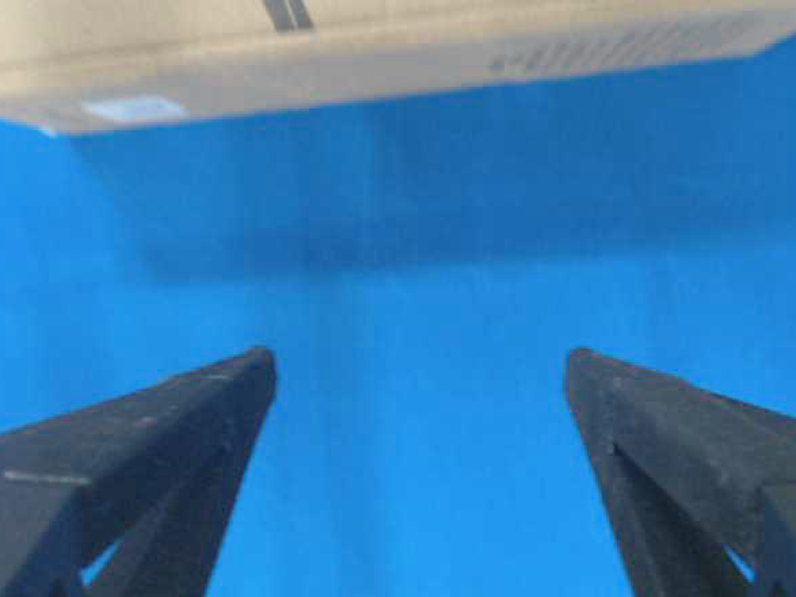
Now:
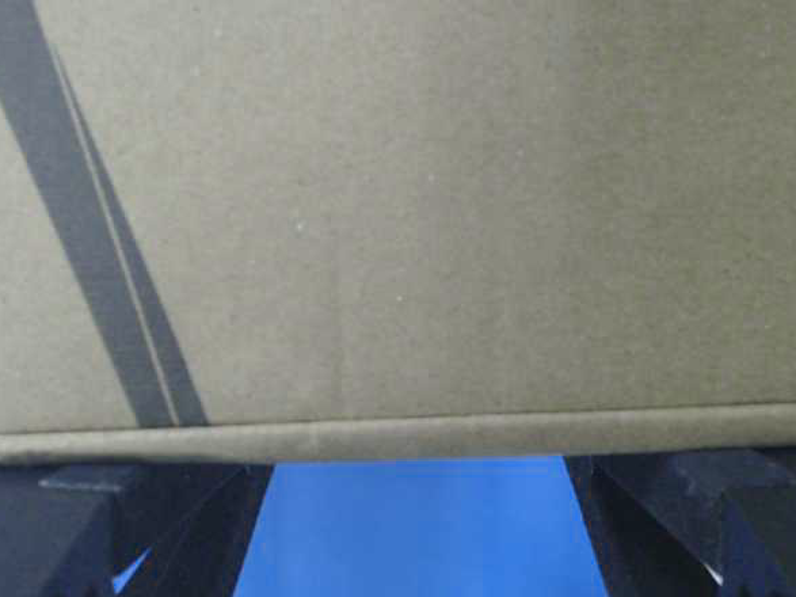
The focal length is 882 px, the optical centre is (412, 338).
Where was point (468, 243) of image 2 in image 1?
out of view
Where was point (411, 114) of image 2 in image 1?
out of view
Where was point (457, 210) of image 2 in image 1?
out of view
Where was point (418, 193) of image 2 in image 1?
out of view
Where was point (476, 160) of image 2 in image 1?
out of view
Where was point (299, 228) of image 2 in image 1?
out of view
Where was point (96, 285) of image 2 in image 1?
out of view
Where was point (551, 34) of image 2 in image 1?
out of view
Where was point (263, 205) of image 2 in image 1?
out of view
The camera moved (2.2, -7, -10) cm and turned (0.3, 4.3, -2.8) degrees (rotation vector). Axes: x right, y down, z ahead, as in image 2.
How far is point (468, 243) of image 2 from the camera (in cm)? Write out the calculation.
In image 1: out of view, so can't triangulate
Depth ≈ 9.2 cm
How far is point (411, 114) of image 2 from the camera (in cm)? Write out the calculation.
In image 1: out of view, so can't triangulate
Depth ≈ 8.7 cm
